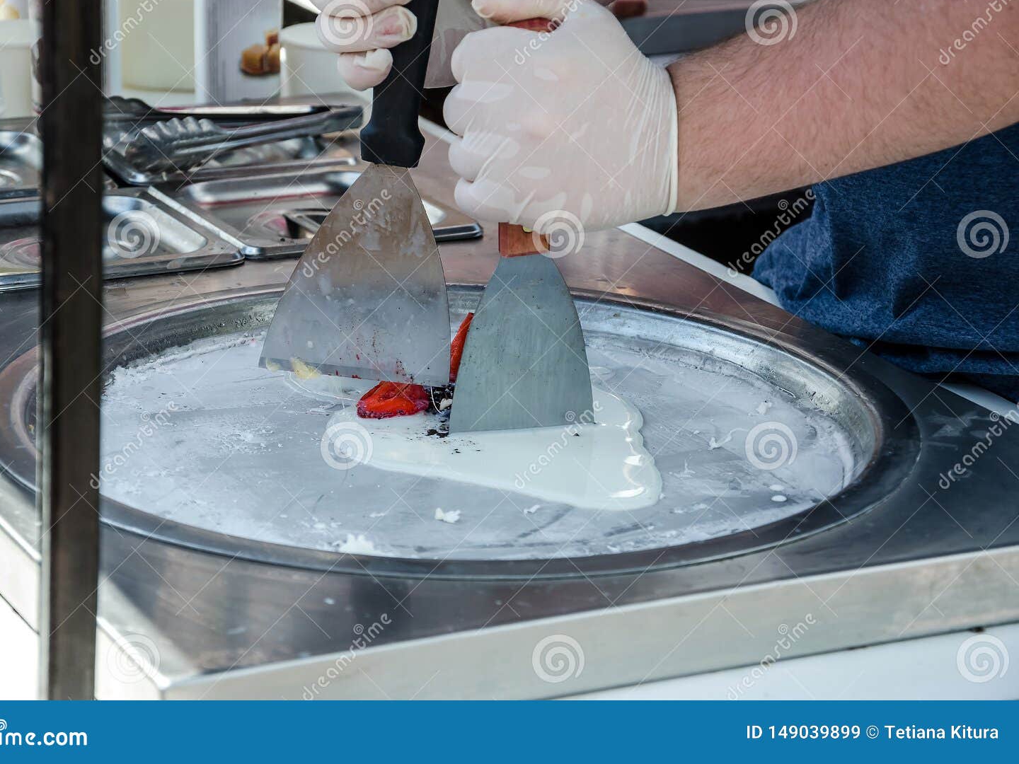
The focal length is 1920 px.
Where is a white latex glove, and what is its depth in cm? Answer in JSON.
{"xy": [560, 116], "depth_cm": 91.2}
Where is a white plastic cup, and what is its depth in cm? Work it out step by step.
Location: (16, 65)
Endpoints: (14, 20), (17, 116)
Apparent span = sqrt((17 - 14)**2 + (116 - 20)**2) = 96 px
True span ~ 7.5 cm
Distance = focal length * true span / apparent span = 1920 * 7.5 / 96 = 150.0 cm
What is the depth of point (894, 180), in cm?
107.5
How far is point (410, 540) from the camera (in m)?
0.87
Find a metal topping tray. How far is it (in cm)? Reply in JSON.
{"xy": [17, 239], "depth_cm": 118.4}
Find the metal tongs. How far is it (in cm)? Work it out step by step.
Location: (214, 137)
Endpoints: (105, 151), (361, 112)
Apparent span = sqrt((361 - 105)**2 + (151 - 112)**2) = 259 px
True span ~ 17.9 cm
Distance = focal length * true span / apparent span = 1920 * 17.9 / 259 = 132.7 cm
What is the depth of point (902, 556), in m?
0.85
